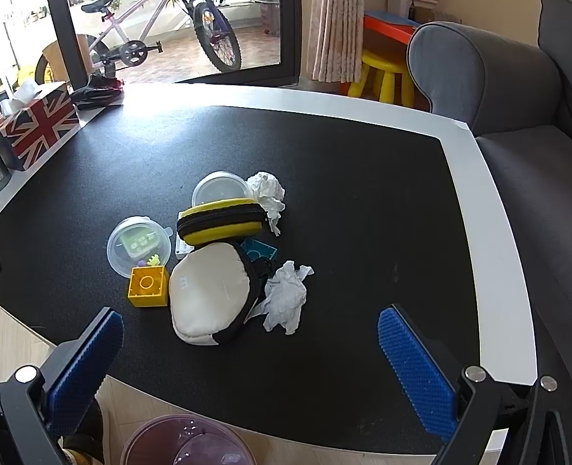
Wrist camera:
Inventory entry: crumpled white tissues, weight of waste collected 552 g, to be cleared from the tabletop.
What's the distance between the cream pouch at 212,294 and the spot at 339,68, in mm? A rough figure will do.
1341 mm.

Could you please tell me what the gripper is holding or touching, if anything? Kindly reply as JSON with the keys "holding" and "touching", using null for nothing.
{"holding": null, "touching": null}

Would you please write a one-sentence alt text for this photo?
A gripper with blue pads reaches over a black tabletop with a white border, where a few small items are gathered.

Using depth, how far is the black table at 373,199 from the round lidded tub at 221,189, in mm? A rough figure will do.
175 mm.

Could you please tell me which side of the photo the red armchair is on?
The right, but it's dark grey.

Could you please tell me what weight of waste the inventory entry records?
The inventory entry records a weight of 552 g.

